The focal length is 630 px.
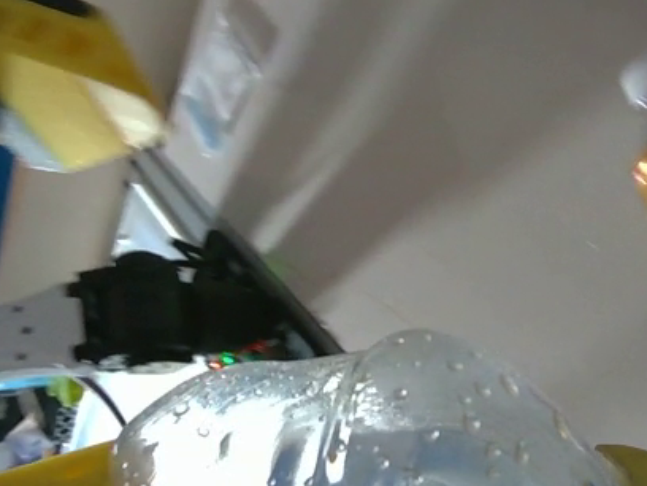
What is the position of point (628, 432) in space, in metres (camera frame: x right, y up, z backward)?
(0.154, -0.096, -0.302)

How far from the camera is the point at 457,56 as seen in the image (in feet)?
1.29

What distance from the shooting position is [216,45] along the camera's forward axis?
2.024 ft

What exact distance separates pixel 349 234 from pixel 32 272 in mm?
485

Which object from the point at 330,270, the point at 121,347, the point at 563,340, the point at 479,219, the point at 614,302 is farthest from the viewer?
the point at 330,270

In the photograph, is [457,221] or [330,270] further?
[330,270]

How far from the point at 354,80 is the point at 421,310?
180 millimetres

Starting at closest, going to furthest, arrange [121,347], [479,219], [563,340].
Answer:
1. [563,340]
2. [479,219]
3. [121,347]

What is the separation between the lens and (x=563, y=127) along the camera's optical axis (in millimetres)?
334

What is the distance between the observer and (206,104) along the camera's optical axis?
2.056 ft

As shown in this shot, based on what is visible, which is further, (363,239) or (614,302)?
(363,239)

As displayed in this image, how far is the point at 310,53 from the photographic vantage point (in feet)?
1.67

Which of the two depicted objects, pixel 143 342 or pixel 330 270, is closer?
pixel 143 342

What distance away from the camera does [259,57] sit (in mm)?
566

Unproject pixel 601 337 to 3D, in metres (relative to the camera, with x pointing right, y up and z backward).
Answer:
(0.145, -0.049, -0.314)

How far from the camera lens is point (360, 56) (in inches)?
18.23

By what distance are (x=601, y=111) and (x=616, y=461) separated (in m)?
0.28

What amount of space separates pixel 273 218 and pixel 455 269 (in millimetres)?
203

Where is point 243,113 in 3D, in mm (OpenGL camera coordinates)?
(-73, 119, -583)

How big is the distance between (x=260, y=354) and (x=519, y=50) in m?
0.32

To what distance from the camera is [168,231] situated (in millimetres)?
694

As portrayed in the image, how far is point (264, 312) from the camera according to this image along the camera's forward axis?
531 mm

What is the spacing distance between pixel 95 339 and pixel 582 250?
327 mm
